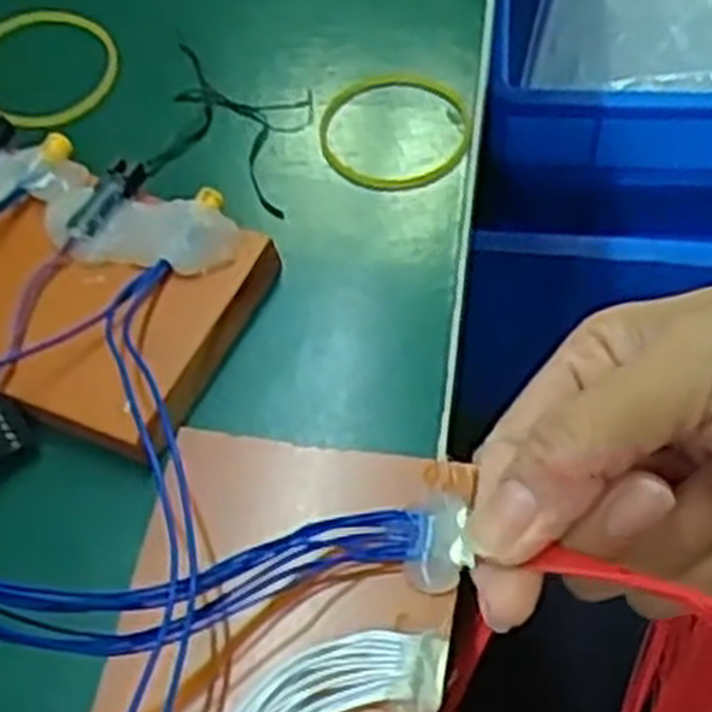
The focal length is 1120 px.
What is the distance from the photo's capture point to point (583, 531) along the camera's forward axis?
250 millimetres

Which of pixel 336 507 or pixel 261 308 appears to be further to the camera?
pixel 261 308

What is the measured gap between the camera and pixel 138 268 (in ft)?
1.019

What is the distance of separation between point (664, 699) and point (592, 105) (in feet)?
1.377

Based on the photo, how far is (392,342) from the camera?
306mm

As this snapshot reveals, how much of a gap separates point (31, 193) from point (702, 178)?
517 mm

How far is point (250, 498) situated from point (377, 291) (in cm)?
7.7

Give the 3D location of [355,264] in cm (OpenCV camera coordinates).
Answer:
(0.0, -2.5, 32.3)

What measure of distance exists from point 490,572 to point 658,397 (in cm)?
5.4

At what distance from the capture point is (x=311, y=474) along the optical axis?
27.0 centimetres

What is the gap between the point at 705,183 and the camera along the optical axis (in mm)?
734

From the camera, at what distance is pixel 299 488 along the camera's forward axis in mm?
269

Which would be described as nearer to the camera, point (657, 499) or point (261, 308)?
point (657, 499)

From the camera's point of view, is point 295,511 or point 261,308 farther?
point 261,308

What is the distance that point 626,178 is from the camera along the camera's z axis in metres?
0.743

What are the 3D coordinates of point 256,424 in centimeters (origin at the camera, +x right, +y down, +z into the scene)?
(-2.5, 1.8, 28.7)

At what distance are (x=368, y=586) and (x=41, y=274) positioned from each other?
0.414 feet

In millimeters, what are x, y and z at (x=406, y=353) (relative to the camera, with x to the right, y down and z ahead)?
(14, 0, 303)

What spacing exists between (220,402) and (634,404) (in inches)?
4.21

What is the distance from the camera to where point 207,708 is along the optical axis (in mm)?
260

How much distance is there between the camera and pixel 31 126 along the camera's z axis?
356mm
